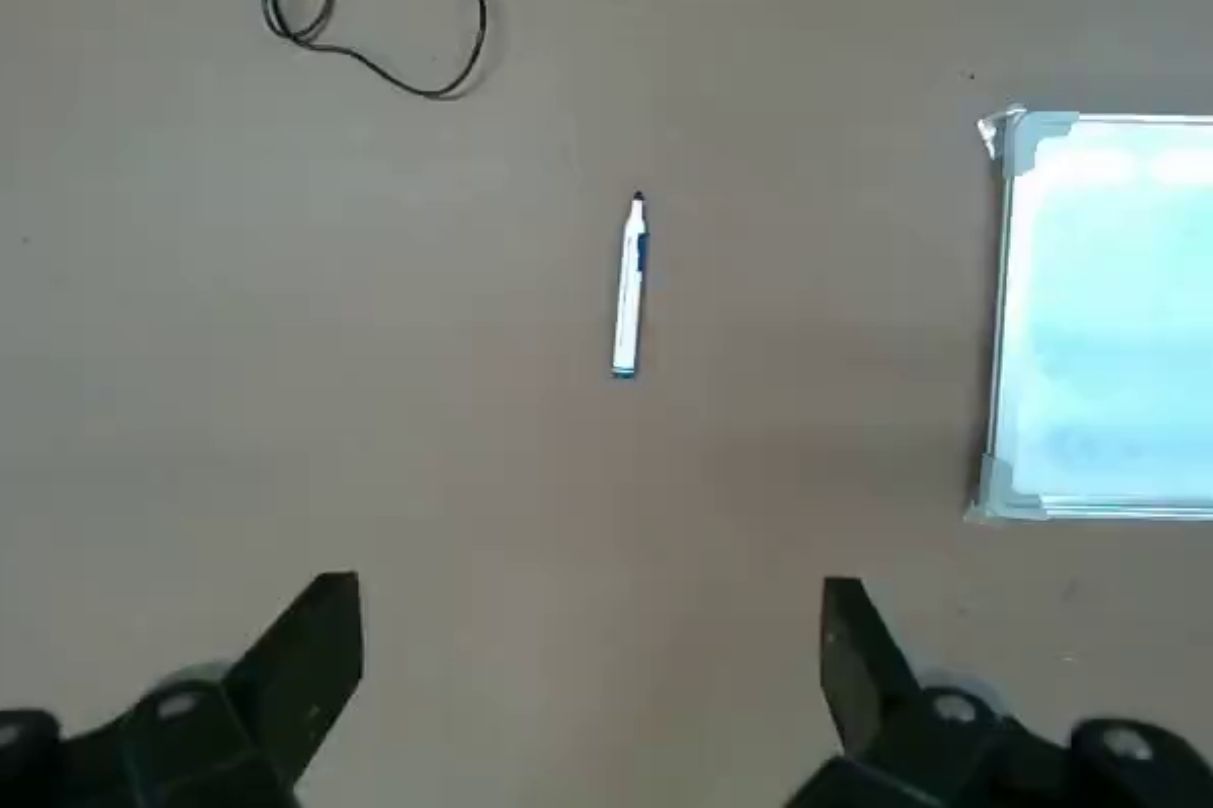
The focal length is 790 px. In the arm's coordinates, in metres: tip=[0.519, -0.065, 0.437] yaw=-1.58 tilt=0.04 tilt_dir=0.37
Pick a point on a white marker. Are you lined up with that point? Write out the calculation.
White marker: at (636, 229)
Where the gripper would land: (645, 349)
Offset right in the picture ≈ -0.006 m
Offset up in the picture ≈ 0.089 m
Picture right, in the arm's axes = (cos(yaw), sin(yaw)) = (cos(-1.58), sin(-1.58)) = (-0.009, -1.000)
Picture up, in the arm's axes = (-sin(yaw), cos(yaw)) = (1.000, -0.009)
Move = offset right × picture right + offset up × picture up = -0.006 × (-0.009, -1.000) + 0.089 × (1.000, -0.009) = (0.089, 0.005) m
New position = tip + move = (0.519, -0.065) + (0.089, 0.005) = (0.608, -0.060) m
Length of the move = √(0.089² + 0.005²) = 0.089 m
Lined up (within 0.02 m)? 0.089 ≥ 0.02, so no
